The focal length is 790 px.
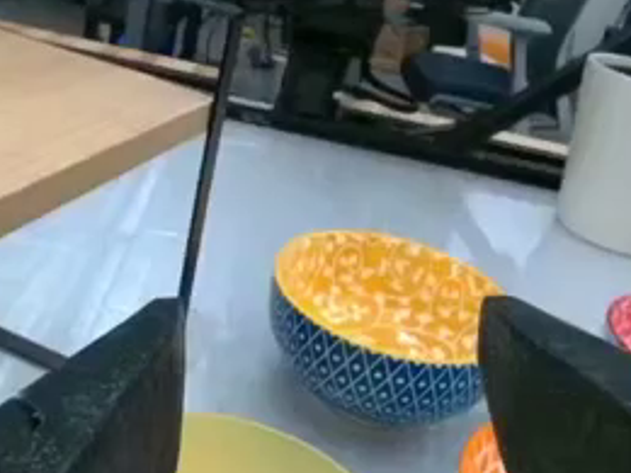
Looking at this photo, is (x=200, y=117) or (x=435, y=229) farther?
(x=435, y=229)

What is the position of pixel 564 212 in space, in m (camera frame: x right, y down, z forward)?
(0.222, -0.023, 0.721)

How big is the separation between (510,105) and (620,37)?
11.8 cm

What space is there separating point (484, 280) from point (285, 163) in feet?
1.085

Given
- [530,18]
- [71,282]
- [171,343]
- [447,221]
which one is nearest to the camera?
[171,343]

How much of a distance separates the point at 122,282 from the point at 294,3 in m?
0.250

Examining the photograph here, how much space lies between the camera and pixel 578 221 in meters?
0.706

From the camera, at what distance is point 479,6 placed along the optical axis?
0.606m

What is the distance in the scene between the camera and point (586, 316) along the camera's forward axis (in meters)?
0.574

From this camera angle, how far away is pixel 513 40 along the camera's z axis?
8.772 feet

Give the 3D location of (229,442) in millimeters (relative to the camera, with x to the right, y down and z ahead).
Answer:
(-32, 75, 290)

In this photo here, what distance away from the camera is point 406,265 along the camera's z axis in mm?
449

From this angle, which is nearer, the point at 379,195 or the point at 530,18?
the point at 379,195

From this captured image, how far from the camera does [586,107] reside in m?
0.679

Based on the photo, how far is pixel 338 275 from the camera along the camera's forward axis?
1.445ft

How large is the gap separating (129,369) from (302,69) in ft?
2.303

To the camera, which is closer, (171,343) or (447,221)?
(171,343)

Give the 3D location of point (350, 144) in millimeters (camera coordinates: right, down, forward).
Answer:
(34, -94, 800)

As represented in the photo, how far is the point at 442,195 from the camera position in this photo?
73.0 cm

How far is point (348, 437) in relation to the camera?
1.327ft

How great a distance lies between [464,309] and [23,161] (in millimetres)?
278

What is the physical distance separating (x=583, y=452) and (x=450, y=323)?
13.79 inches

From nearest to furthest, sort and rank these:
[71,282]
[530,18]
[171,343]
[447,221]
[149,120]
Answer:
1. [171,343]
2. [149,120]
3. [71,282]
4. [447,221]
5. [530,18]
